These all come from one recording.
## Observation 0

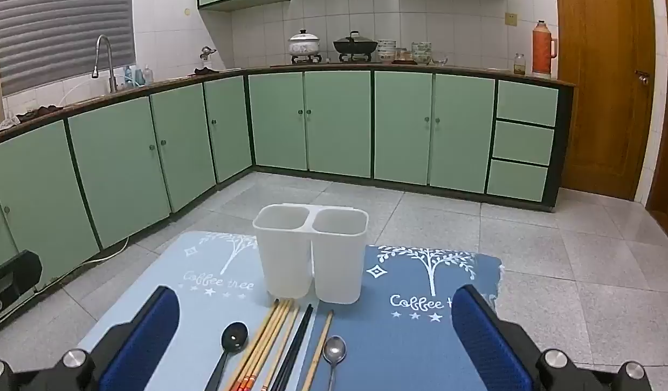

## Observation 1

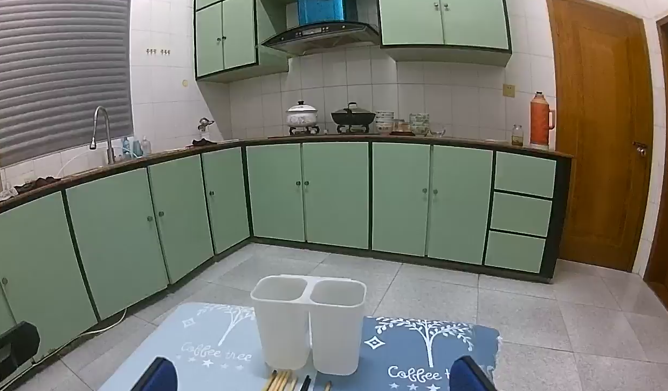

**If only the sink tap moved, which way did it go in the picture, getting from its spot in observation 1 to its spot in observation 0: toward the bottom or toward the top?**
Toward the top.

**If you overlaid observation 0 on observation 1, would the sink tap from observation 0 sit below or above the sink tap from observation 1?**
Above.

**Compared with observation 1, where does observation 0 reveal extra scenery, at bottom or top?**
Bottom.

